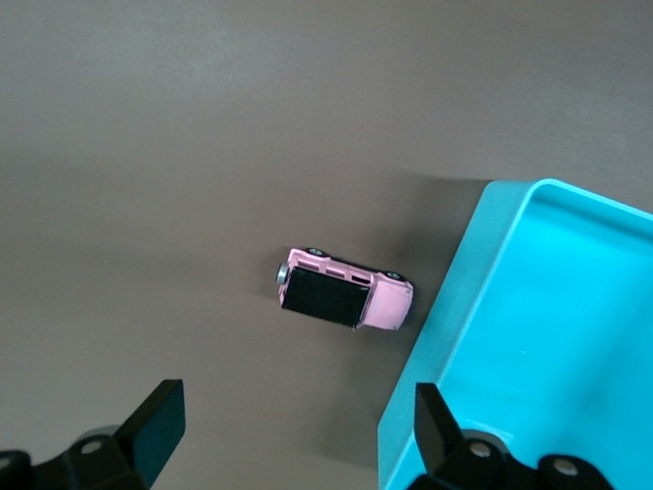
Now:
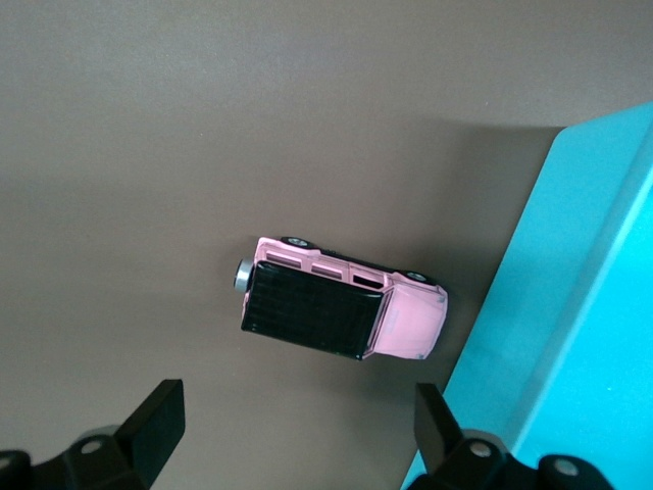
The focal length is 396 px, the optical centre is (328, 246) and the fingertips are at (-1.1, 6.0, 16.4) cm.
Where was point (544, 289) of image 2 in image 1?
[466, 285]
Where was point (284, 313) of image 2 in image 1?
[308, 299]
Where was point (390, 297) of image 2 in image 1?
[374, 289]
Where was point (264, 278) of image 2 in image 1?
[297, 277]
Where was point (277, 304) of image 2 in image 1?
[304, 293]
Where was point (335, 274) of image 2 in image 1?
[340, 274]
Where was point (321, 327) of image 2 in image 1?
[331, 307]
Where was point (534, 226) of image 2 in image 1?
[467, 245]
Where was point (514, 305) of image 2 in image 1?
[452, 296]
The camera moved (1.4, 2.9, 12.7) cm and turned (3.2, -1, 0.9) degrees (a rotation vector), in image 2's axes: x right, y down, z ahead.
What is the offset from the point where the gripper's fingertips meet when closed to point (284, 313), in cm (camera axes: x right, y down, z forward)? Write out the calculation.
Match in image 1: (308, 299)
Lens distortion: small
Corrected for the turn = (308, 299) rotated by (-3.2, 1, -0.9) degrees = (316, 322)
Disparity in x = 316 − 284 = 32 px
Pixels from centre = 316 − 328 = -12 px
Depth = (focal length × move right − pixels from centre × move ahead) ÷ disparity = (396 × 1.4 − (-12) × 12.7) ÷ 32 = (554.4 − (-152.4)) ÷ 32 = 706.8 ÷ 32 = 22.1 cm
Right of the camera = (x − centre x) × depth ÷ focal length = (284 − 328) × 22.1 ÷ 396 = -2.5 cm
Down from the camera = (y − centre y) × depth ÷ focal length = (313 − 246) × 22.1 ÷ 396 = 3.7 cm
Offset = (right, down, depth) − fingertips = (-2.5, 3.7, 22.1) − (-1.1, 6.0, 16.4) = (-1.4, -2.3, 5.7) cm
Between the fingers? no
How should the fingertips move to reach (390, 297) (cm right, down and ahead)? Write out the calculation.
Match in image 1: (374, 289)
Lens distortion: small
Corrected for the turn = (374, 289) rotated by (-3.2, 1, -0.9) degrees = (382, 311)
Disparity in y = 311 − 297 = 14 px
Pixels from centre = 311 − 246 = 65 px
Depth = (focal length × move down − pixels from centre × move ahead) ÷ disparity = (396 × 2.9 − 65 × 12.7) ÷ 14 = (1148.4 − 825.5) ÷ 14 = 322.9 ÷ 14 = 23.1 cm
Right of the camera = (x − centre x) × depth ÷ focal length = (390 − 328) × 23.1 ÷ 396 = 3.6 cm
Down from the camera = (y − centre y) × depth ÷ focal length = (297 − 246) × 23.1 ÷ 396 = 3.0 cm
Offset = (right, down, depth) − fingertips = (3.6, 3.0, 23.1) − (-1.1, 6.0, 16.4) = (4.7, -3.0, 6.7) cm
Between the fingers? no
